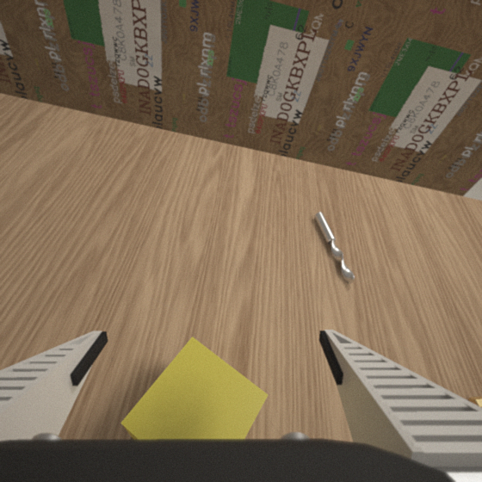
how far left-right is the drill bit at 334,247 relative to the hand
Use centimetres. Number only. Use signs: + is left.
-10.0

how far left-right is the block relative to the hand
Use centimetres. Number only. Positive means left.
+1.2

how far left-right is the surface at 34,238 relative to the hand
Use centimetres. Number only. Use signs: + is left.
+15.7

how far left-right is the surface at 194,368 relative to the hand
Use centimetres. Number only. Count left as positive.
+1.5

